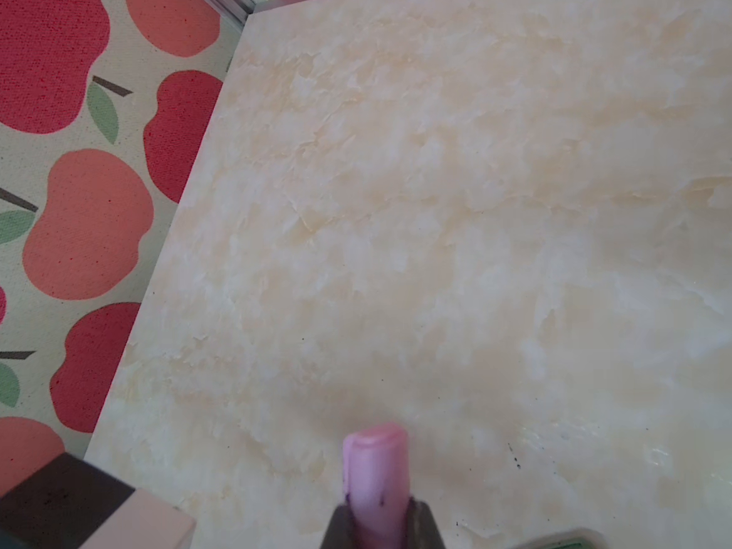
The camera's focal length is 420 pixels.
Query: What's the camera's distance to point column 141, row 521? Use inches. No need to be exact. Just the number.
Result: 5
Query: Tell me the depth offset from point column 356, row 487 to point column 35, row 255. Use inches. No need to be exact. Just the number.
Result: 17
Query: How far is it from the lilac cap seen at column 376, row 469 over to point column 35, row 255? Use inches. No need to be exact. Just the number.
Result: 24
